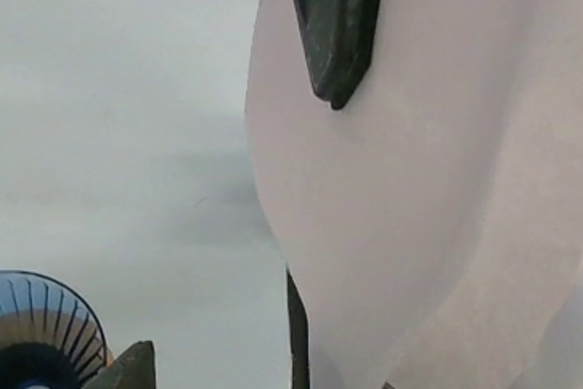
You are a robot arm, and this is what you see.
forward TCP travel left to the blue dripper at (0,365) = 10.4cm
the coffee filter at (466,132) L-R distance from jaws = right: 3.6cm
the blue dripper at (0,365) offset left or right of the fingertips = left: 13.4cm
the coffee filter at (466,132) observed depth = 9.6cm
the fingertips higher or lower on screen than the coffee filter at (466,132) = lower
